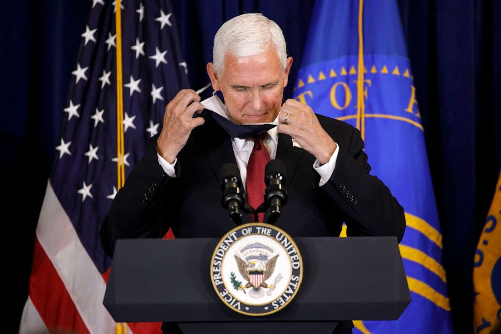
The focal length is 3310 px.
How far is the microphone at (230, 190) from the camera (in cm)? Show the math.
Edges: (230, 163), (236, 224)
Physical size across the line of sight ≈ 21.6 cm
Apparent size = sqrt((236 - 230)^2 + (224 - 163)^2) = 61 px
Distance = focal length * physical size / apparent size = 3310 * 21.6 / 61 = 1172.1 cm
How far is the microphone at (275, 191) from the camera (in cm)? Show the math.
Edges: (274, 159), (274, 223)
Physical size across the line of sight ≈ 22.5 cm
Apparent size = 223 - 159 = 64 px
Distance = focal length * physical size / apparent size = 3310 * 22.5 / 64 = 1163.7 cm
